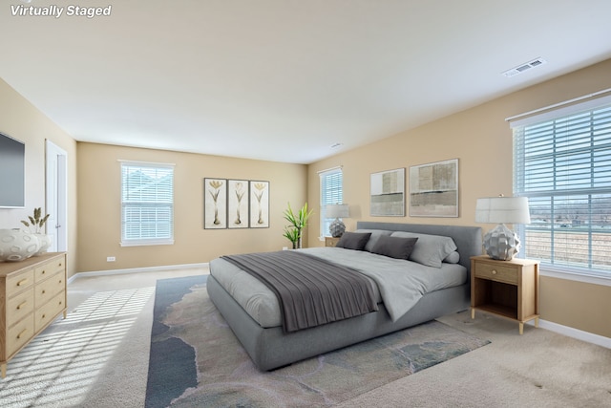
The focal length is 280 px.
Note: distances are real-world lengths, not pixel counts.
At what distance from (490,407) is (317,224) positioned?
17.6ft

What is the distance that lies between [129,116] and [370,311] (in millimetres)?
3906

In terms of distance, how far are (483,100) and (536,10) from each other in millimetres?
1660

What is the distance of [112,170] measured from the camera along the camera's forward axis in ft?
17.9

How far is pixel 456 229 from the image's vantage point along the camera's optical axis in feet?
12.1

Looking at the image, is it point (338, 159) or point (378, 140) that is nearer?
point (378, 140)

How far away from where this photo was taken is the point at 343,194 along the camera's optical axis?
241 inches

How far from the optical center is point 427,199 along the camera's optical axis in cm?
420

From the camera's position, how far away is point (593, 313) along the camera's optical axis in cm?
259

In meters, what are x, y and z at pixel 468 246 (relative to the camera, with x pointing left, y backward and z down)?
(-2.02, -3.51, 0.52)

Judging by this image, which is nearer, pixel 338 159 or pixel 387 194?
pixel 387 194

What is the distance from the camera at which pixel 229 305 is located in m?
2.82

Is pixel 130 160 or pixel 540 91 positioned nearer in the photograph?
pixel 540 91

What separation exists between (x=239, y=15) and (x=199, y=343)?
2722 millimetres

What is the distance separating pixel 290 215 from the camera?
711 centimetres

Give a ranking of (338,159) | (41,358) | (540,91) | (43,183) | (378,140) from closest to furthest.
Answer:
(41,358)
(540,91)
(43,183)
(378,140)
(338,159)

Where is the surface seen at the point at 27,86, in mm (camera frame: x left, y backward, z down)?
(2942, -2986, -1241)

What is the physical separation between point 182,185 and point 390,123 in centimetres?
439

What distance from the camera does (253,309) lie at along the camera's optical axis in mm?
2234

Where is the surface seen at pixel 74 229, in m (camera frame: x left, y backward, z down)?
(4.14, -5.07, 0.46)

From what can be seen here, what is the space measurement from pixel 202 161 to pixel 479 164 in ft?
17.2

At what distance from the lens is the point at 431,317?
3090 millimetres

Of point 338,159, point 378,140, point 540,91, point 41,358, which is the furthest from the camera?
point 338,159
